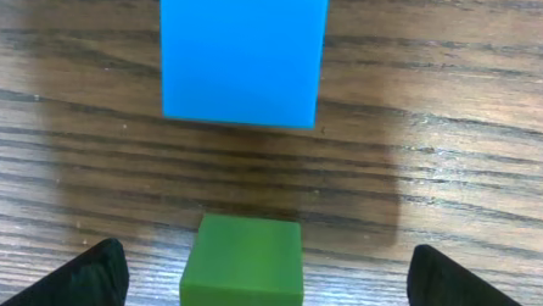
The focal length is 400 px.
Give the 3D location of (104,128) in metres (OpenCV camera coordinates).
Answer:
(-0.041, -0.006, 0.098)

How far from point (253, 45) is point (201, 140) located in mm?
40

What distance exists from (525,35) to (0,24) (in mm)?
118

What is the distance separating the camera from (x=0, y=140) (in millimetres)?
100

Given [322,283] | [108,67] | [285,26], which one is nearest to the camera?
[285,26]

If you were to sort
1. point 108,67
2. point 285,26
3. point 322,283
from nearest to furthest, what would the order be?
point 285,26, point 108,67, point 322,283

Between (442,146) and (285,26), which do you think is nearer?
(285,26)

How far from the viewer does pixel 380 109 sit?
0.308 feet

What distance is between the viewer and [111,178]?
10.3cm

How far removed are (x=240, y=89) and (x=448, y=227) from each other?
0.072 metres

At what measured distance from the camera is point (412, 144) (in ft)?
0.319

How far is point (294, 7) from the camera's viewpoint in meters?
0.061

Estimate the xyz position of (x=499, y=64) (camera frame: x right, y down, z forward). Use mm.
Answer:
(51, -20, 89)

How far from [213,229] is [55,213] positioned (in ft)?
0.149

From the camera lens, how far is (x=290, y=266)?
0.089 m

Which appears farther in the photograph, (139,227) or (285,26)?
(139,227)

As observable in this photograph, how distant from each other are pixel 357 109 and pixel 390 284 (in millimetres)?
53

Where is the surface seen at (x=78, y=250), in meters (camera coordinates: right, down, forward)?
(-0.054, 0.027, 0.112)

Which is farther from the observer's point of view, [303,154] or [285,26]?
[303,154]

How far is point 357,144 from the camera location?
9.8 centimetres

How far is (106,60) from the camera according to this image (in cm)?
9.1

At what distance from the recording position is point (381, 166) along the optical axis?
0.327 ft

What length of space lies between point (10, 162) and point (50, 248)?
0.027m
